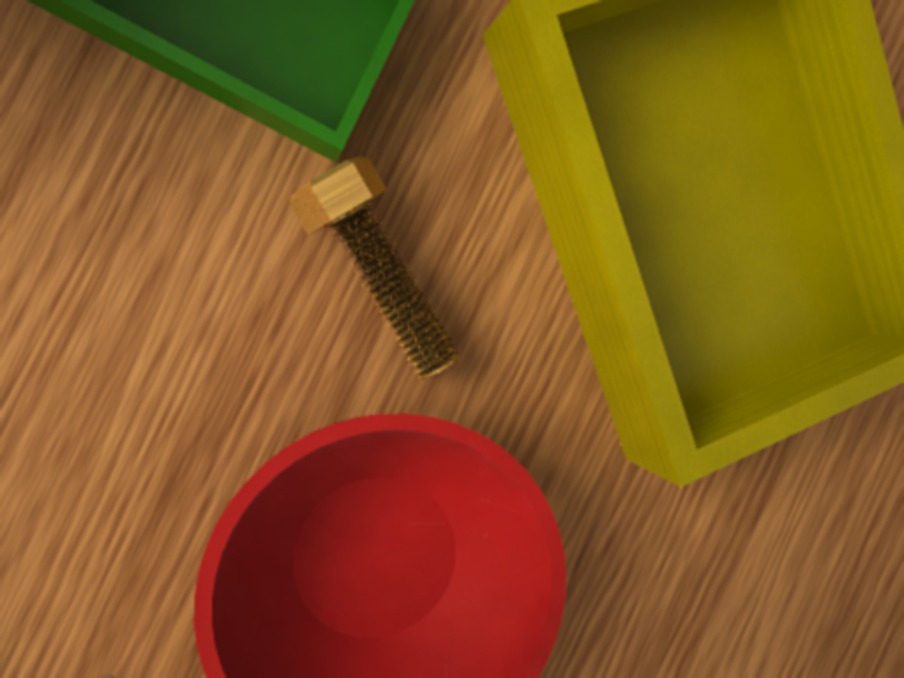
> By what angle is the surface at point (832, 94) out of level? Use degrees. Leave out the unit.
90
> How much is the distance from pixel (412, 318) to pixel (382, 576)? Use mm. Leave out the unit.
68
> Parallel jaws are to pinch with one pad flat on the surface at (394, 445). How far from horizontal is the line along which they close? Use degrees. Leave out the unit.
38
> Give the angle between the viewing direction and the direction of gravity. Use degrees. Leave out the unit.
14
